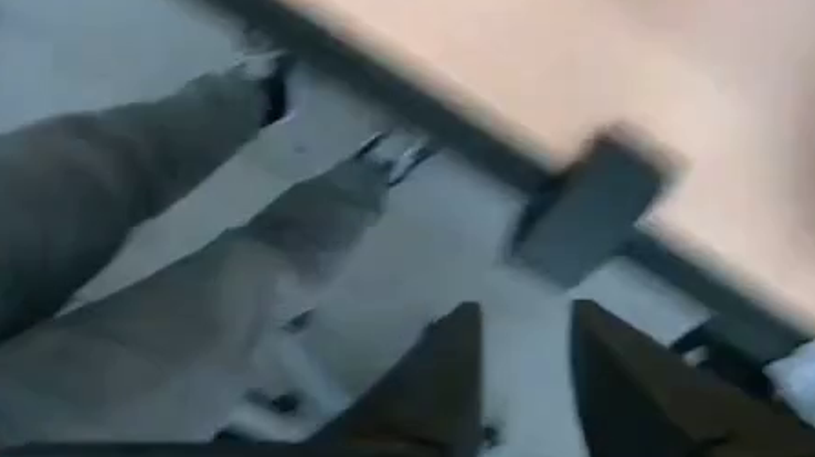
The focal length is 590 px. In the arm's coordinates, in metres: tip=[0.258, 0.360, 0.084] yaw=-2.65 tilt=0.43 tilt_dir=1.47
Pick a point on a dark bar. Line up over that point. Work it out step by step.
Dark bar: pixel (591, 209)
Where the gripper would land: (573, 111)
Gap right in the image ~ 0.010 m
Gap up in the image ~ -0.028 m
Image right, in the arm's axes = (cos(yaw), sin(yaw)) = (cos(-2.65), sin(-2.65)) = (-0.882, -0.472)
Image up, in the arm's axes = (-sin(yaw), cos(yaw)) = (0.472, -0.882)
Move = gap right * image right + gap up * image up = 0.010 * (-0.882, -0.472) + (-0.028) * (0.472, -0.882) = (-0.022, 0.020) m
Target = tip + move = (0.258, 0.360) + (-0.022, 0.020) = (0.236, 0.380) m
Distance to move = sqrt((-0.022)**2 + 0.020**2) = 0.030 m
Lined up before moving (within 0.02 m)? 0.030 >= 0.02, so no
